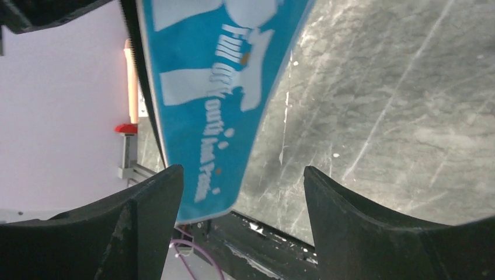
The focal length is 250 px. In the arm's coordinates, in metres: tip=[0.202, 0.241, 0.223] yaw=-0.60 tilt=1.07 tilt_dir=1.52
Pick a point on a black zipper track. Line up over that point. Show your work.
Black zipper track: at (131, 18)
Going straight down, the gripper lands at: (370, 152)
Error right in the image ≈ -0.060 m
Error up in the image ≈ 0.095 m
Image right, in the arm's axes = (cos(yaw), sin(yaw)) = (cos(-0.60), sin(-0.60)) = (0.825, -0.565)
Image up, in the arm's axes = (-sin(yaw), cos(yaw)) = (0.565, 0.825)
Move = error right × image right + error up × image up = -0.060 × (0.825, -0.565) + 0.095 × (0.565, 0.825) = (0.004, 0.112) m
New position = tip + move = (0.202, 0.241) + (0.004, 0.112) = (0.206, 0.353) m
Length of the move = √(0.004² + 0.112²) = 0.112 m
Lined up before the move (within 0.02 m)? 0.112 ≥ 0.02, so no
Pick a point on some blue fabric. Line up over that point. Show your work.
Blue fabric: at (219, 43)
Going straight down, the gripper lands at: (370, 152)
Error right in the image ≈ -0.042 m
Error up in the image ≈ 0.090 m
Image right, in the arm's axes = (cos(yaw), sin(yaw)) = (cos(-0.60), sin(-0.60)) = (0.825, -0.565)
Image up, in the arm's axes = (-sin(yaw), cos(yaw)) = (0.565, 0.825)
Move = error right × image right + error up × image up = -0.042 × (0.825, -0.565) + 0.090 × (0.565, 0.825) = (0.016, 0.098) m
New position = tip + move = (0.202, 0.241) + (0.016, 0.098) = (0.218, 0.339) m
Length of the move = √(0.016² + 0.098²) = 0.099 m
Lined up before the move (within 0.02 m)? 0.099 ≥ 0.02, so no
